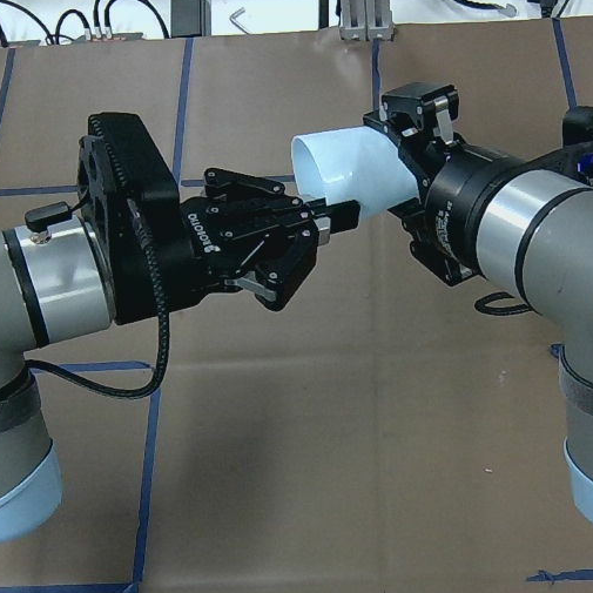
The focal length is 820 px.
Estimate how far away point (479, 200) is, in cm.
48.9
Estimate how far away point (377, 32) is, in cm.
105.2
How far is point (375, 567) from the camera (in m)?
0.796
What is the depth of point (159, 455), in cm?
85.5
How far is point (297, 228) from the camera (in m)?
0.561
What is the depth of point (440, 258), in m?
0.595
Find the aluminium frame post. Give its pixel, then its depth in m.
(366, 17), 1.036 m
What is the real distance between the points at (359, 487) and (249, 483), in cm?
11.2
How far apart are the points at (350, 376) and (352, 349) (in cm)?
3.5
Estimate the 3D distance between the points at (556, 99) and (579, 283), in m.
0.682
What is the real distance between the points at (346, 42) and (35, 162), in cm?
42.1
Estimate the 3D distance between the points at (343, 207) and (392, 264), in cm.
35.6
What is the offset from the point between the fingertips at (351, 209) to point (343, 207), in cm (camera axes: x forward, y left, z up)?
-1.5, 0.6, -0.1
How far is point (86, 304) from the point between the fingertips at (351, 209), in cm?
20.2
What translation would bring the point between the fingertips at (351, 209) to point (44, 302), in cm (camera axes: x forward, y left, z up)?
-11.0, 18.0, -7.6
